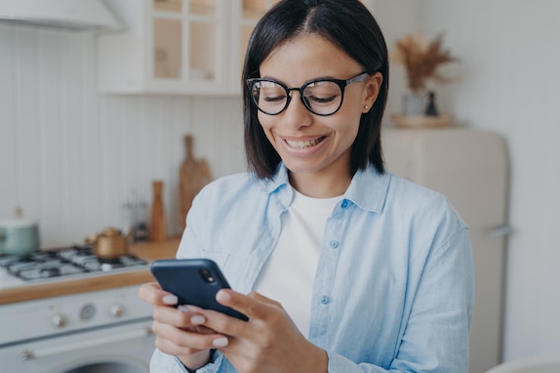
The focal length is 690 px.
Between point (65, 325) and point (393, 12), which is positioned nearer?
point (65, 325)

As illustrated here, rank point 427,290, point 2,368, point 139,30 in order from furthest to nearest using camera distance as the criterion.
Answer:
point 139,30 > point 2,368 > point 427,290

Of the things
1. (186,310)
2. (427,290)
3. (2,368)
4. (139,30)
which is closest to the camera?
(186,310)

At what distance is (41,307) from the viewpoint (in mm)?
2221

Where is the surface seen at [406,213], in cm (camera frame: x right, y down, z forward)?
(22, 5, 122)

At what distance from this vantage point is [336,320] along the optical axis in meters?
1.19

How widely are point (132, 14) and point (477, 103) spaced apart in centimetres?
169

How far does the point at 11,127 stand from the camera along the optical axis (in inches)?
106

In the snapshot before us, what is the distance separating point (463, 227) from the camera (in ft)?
3.99

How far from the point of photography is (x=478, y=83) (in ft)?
11.0

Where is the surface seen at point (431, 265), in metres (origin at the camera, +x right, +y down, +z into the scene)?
(0.26, 0.13, 1.17)

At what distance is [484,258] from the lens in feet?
10.3

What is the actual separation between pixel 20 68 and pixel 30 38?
13 centimetres

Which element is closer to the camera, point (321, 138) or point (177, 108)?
point (321, 138)

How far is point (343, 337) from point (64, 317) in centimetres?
136

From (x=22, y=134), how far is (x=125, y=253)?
62 cm

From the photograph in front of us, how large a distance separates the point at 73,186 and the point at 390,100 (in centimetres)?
167

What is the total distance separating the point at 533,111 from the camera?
3090 mm

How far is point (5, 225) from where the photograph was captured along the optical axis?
102 inches

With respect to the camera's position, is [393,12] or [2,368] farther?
[393,12]

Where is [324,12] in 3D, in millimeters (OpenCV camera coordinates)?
(75, -293, 1166)

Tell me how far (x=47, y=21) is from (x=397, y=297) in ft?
6.13

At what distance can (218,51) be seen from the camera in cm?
279
